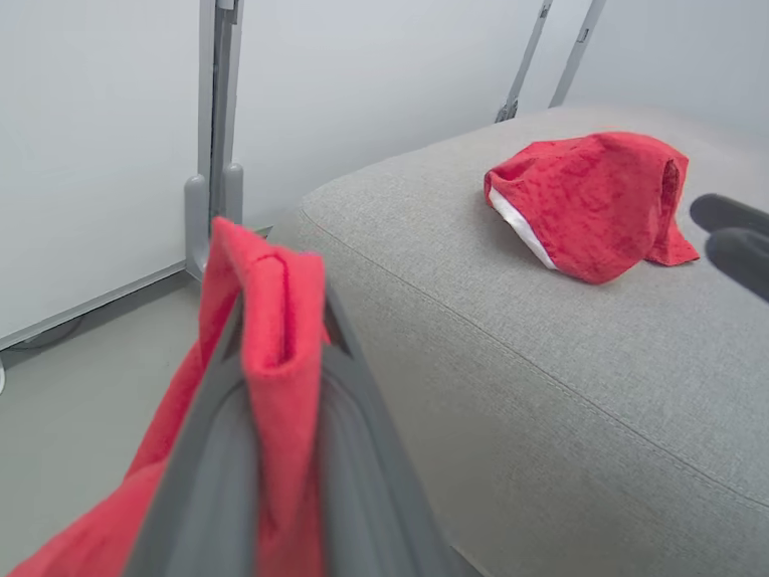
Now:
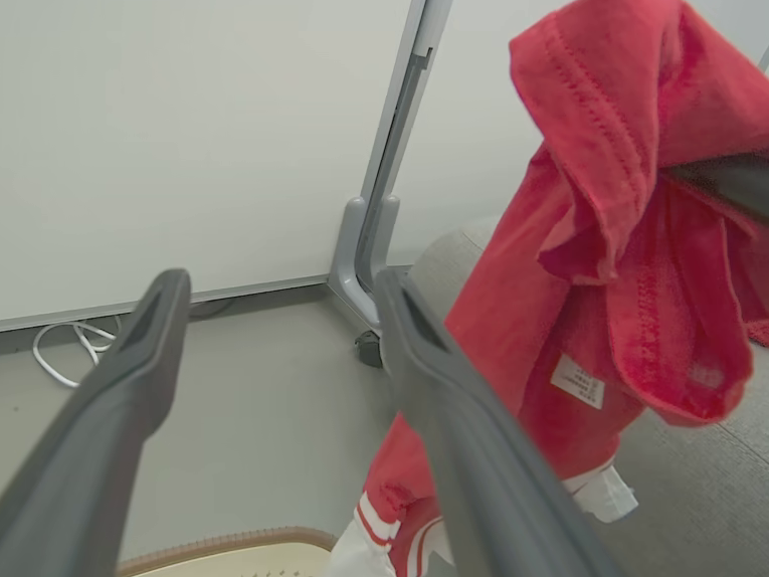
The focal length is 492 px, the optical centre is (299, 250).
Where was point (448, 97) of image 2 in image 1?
[268, 49]
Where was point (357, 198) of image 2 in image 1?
[195, 176]
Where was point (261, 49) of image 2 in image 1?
[27, 34]
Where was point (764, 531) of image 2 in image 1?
[615, 477]
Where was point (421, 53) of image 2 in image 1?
[227, 6]
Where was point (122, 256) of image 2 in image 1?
out of view
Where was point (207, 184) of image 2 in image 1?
[7, 205]
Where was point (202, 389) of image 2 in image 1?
[67, 430]
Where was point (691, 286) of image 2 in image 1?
moved
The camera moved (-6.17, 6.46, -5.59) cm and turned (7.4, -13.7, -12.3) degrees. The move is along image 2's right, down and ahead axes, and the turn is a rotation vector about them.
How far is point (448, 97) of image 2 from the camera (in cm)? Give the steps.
In image 1: (268, 49)
Lens distortion: small
Corrected for the turn = (268, 49) rotated by (-7.4, 13.7, 12.3) degrees = (421, 126)
Parallax in y = 126 - 97 = 29 px
Pixels from centre = 126 - 250 = -124 px
Depth = (focal length · move down - pixels from centre · move ahead) / parallax = (492 · 6.46 - (-124) · (-5.59)) / 29 = (3178.32 - 693.16) / 29 = 2485.16 / 29 = 85.7 cm
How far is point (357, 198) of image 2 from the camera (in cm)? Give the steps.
In image 1: (195, 176)
Lens distortion: small
Corrected for the turn = (195, 176) rotated by (-7.4, 13.7, 12.3) degrees = (325, 233)
Parallax in y = 233 - 198 = 35 px
Pixels from centre = 233 - 250 = -17 px
Depth = (focal length · move down - pixels from centre · move ahead) / parallax = (492 · 6.46 - (-17) · (-5.59)) / 35 = (3178.32 - 95.03) / 35 = 3083.29 / 35 = 88.1 cm
